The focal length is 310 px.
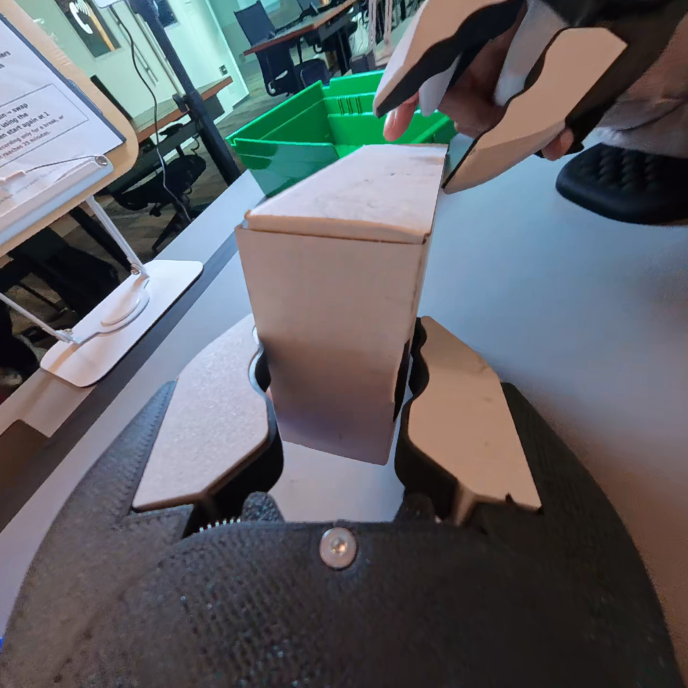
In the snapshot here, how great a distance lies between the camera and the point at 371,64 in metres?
0.786

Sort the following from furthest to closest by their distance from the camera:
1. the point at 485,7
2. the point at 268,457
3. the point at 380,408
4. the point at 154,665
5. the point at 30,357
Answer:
the point at 30,357 → the point at 485,7 → the point at 380,408 → the point at 268,457 → the point at 154,665

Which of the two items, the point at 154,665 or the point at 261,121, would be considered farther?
the point at 261,121

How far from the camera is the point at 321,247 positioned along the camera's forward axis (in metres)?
0.083

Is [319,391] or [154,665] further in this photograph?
[319,391]

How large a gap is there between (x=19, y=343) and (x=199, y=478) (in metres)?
2.292

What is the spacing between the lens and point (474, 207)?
345mm

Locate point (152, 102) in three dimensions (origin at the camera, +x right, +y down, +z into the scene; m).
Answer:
(-2.595, -3.277, 4.067)

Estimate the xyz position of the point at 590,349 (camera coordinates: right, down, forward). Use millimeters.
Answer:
(167, 4, 209)

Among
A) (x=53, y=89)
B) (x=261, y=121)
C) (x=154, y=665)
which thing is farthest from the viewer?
(x=261, y=121)

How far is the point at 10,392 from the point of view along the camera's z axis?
1564 mm

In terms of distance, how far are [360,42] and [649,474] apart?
537.0 cm

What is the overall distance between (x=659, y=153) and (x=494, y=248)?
0.519 ft

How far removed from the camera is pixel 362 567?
1.90 inches

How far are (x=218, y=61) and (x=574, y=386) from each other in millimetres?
6772

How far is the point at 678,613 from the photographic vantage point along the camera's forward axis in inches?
5.18

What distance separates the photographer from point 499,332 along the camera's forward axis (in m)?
0.239

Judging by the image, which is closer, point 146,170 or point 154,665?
point 154,665

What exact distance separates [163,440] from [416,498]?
5.8 cm

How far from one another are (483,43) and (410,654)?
253mm

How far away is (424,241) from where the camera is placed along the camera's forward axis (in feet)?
0.248

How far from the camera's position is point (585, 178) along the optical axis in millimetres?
291

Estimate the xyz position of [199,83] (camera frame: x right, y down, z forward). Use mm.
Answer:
(-2183, -3927, 4530)
